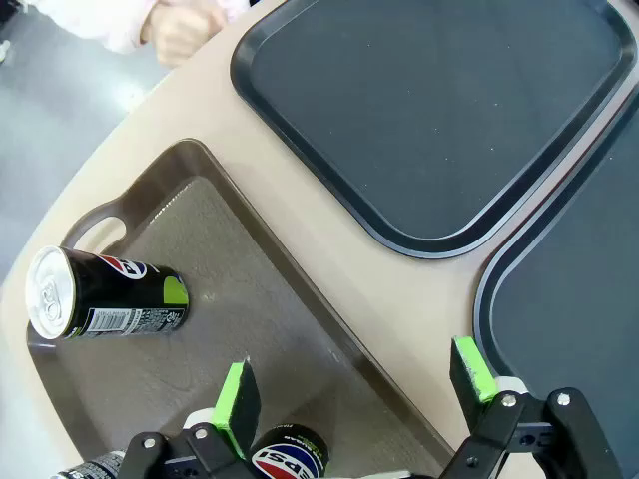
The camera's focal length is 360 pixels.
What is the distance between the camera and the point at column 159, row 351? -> 265 millimetres
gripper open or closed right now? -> open
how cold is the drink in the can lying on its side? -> can't tell from a photo
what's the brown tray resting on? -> the beige table
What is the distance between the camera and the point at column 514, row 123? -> 235 millimetres
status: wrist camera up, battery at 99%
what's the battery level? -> 99%
